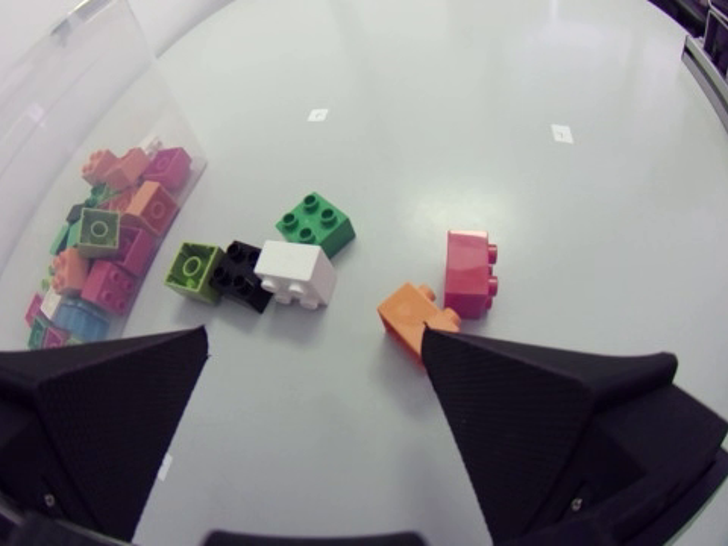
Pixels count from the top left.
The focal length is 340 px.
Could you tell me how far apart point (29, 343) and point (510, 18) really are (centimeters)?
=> 52.9 cm
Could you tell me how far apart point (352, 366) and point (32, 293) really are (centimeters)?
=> 18.6 cm
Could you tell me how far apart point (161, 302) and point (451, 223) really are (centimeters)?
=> 19.7 cm
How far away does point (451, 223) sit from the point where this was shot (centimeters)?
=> 19.3 cm
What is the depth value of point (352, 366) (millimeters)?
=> 168 mm
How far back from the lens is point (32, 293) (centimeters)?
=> 12.6 cm
